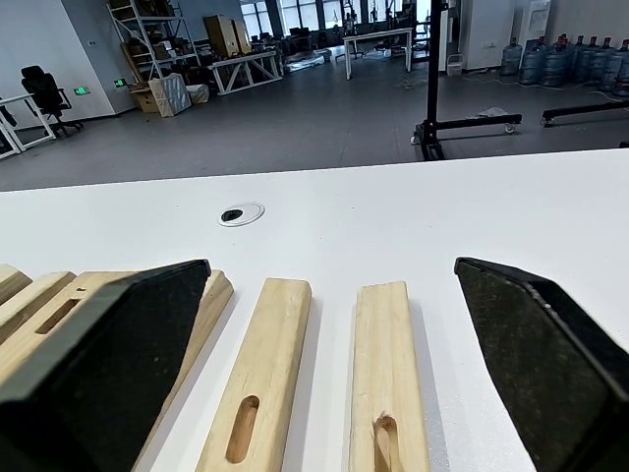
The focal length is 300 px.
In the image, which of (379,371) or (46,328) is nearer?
(379,371)

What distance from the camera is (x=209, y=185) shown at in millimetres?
477

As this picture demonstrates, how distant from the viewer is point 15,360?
0.199 metres

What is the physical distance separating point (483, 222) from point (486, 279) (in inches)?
9.63

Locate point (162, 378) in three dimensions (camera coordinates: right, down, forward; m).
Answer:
(-0.039, 0.031, 0.072)

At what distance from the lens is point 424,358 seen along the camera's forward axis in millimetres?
193

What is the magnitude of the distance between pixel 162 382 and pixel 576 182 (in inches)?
16.52

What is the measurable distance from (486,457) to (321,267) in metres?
0.176

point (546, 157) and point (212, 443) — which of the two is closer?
point (212, 443)

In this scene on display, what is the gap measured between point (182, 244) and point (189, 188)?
0.558 ft

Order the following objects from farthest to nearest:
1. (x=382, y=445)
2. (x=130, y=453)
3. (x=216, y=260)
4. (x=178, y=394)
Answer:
(x=216, y=260)
(x=178, y=394)
(x=382, y=445)
(x=130, y=453)

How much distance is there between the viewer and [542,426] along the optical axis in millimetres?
62

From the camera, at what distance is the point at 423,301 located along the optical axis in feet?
0.753

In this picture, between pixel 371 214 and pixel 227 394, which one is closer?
pixel 227 394

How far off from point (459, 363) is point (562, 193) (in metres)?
0.249

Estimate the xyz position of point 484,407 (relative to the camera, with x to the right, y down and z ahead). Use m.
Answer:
(0.088, 0.086, 0.165)

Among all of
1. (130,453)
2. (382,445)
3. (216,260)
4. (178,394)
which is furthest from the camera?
(216,260)

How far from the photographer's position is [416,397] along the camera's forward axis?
14.9 cm

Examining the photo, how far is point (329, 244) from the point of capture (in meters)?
0.304

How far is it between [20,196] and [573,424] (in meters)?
0.823

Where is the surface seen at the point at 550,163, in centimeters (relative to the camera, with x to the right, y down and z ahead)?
(27.9, -10.8, 37.0)

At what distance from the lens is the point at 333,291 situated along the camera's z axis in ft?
0.824

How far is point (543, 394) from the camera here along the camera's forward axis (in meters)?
0.061
